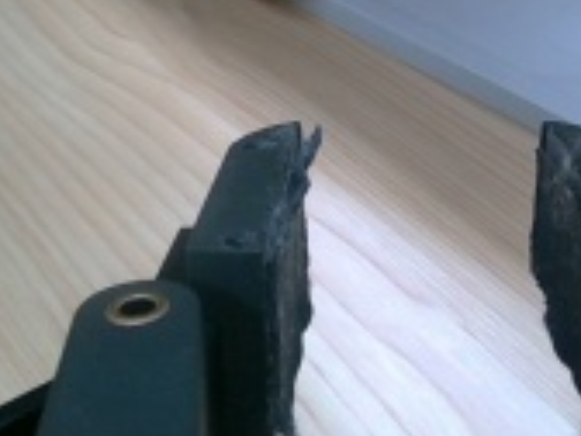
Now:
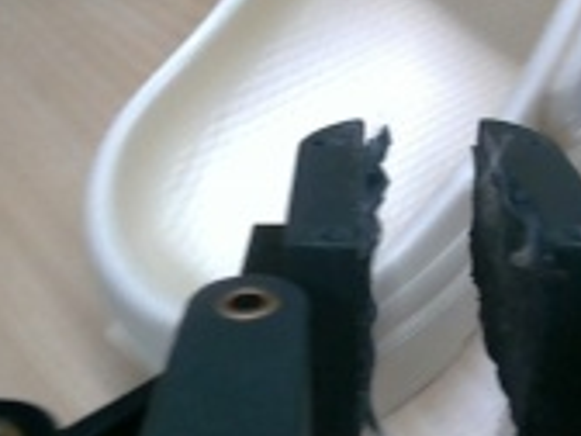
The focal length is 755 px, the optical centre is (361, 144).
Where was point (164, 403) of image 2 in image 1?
on the gripper
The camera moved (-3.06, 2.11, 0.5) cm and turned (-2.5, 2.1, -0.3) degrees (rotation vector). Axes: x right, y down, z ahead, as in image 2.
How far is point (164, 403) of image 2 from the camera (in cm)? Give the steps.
Match in image 1: it moves with the camera, so can't triangulate
Estimated depth ≈ 5.8 cm
